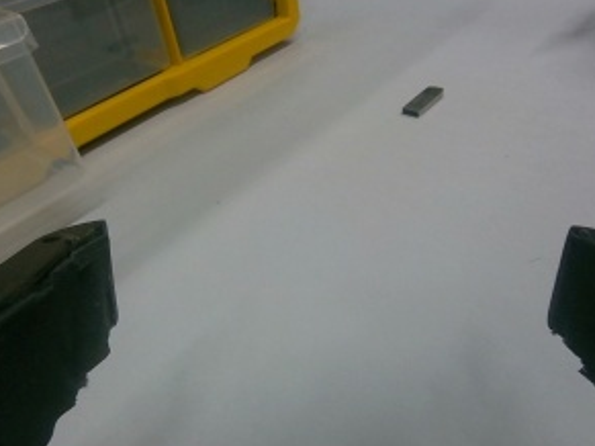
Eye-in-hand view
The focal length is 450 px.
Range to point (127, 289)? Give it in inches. Around 8.0 in.
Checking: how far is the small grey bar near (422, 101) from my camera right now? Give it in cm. Around 29.5 cm.
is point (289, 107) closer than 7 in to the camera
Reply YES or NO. NO.
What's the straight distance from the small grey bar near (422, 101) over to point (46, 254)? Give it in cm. Around 26.9 cm.
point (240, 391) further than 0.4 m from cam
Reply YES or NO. NO.
